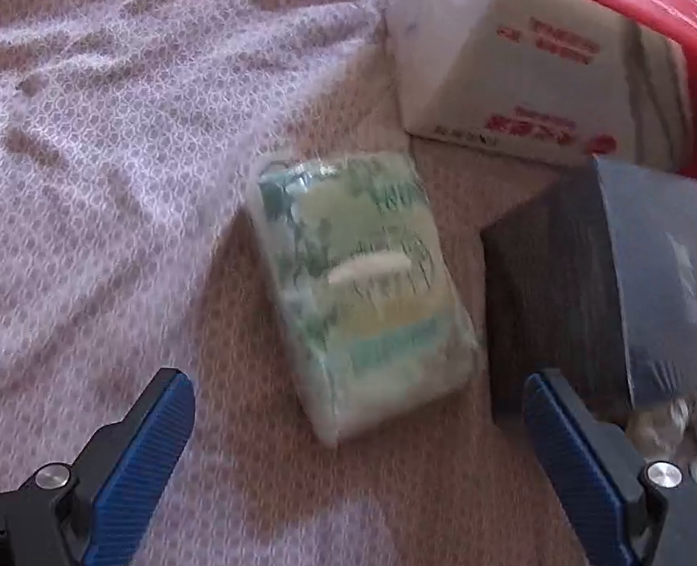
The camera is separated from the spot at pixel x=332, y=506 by 13.9cm.
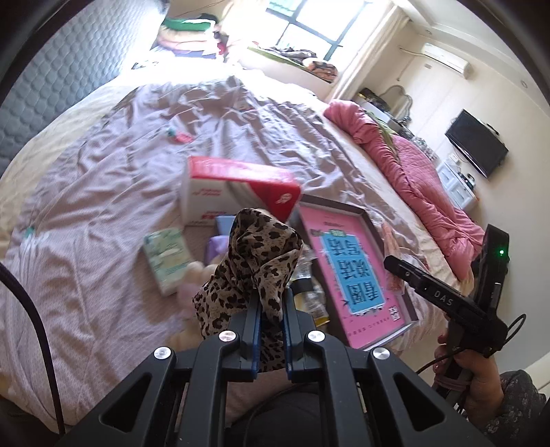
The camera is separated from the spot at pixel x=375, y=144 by 97.4cm.
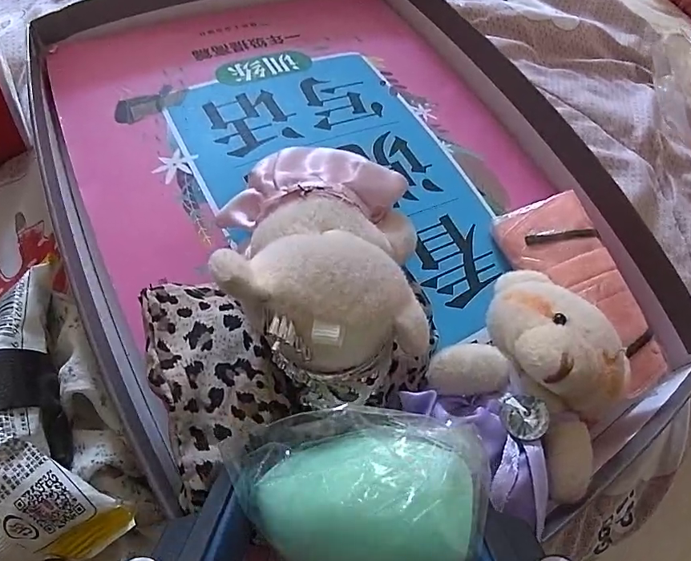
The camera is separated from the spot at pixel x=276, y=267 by 12.3cm.
